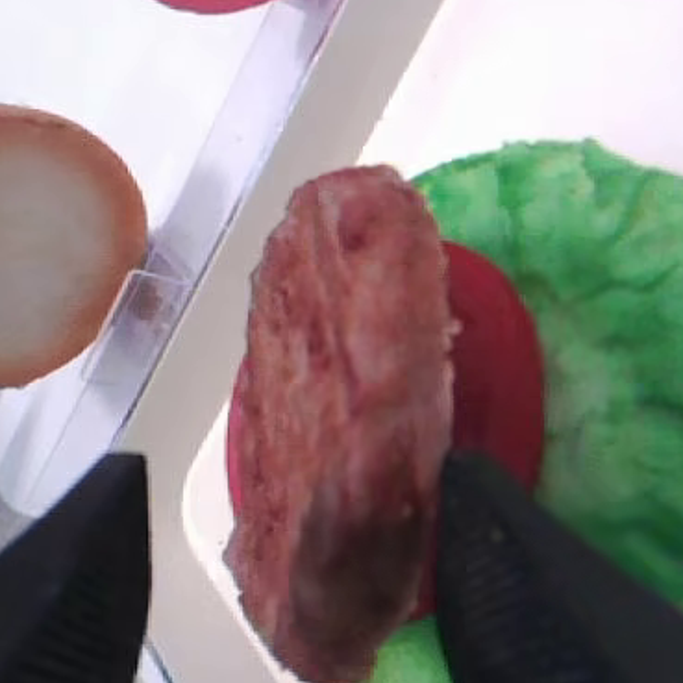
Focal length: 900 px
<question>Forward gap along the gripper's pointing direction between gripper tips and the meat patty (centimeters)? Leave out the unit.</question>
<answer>0.8</answer>
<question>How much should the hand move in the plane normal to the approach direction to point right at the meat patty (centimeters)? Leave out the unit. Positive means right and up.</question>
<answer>+0.7, +2.3</answer>
